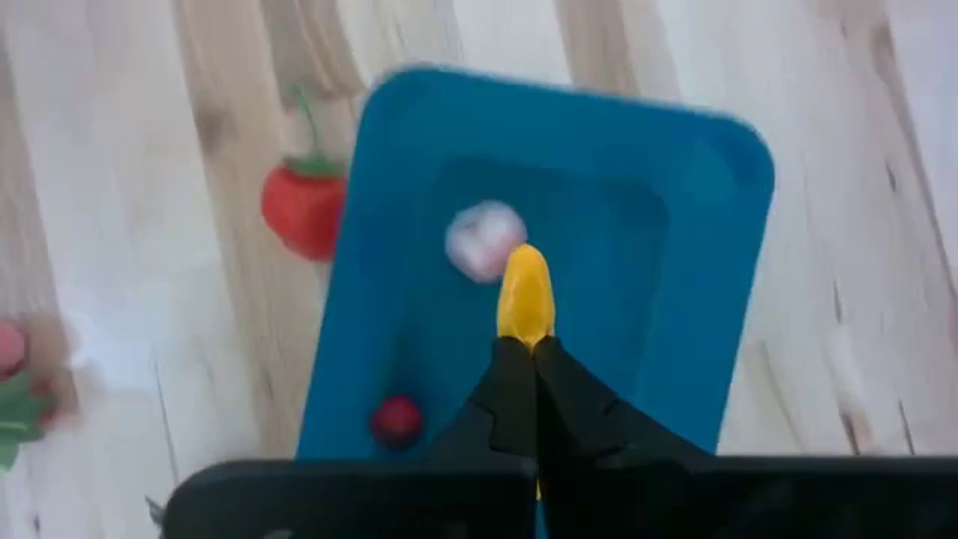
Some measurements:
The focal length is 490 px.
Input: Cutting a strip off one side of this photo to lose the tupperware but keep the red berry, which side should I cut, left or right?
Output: Right.
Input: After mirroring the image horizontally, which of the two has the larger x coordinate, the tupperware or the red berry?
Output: The red berry.
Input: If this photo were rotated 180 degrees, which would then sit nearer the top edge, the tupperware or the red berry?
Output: The red berry.
